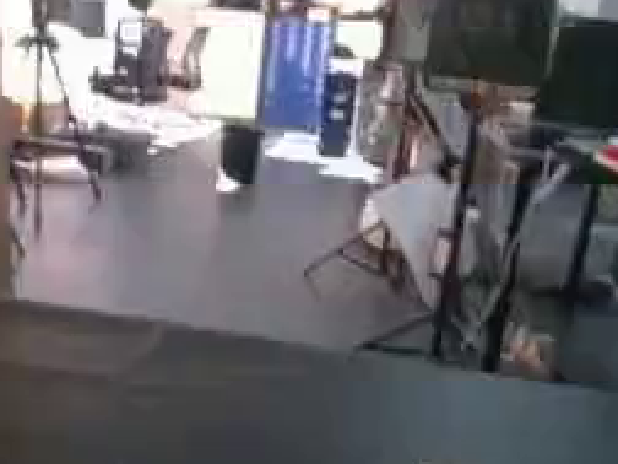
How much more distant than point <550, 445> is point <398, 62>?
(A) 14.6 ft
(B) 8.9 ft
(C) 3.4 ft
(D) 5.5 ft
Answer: (B) 8.9 ft
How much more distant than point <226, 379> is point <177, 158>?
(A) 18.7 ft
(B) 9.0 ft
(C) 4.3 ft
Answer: (A) 18.7 ft
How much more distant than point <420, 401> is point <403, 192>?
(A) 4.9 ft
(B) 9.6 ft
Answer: (B) 9.6 ft
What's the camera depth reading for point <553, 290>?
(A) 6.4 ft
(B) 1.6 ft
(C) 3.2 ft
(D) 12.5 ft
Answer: (D) 12.5 ft
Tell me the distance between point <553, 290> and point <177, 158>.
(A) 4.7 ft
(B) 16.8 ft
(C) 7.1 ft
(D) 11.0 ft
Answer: (D) 11.0 ft
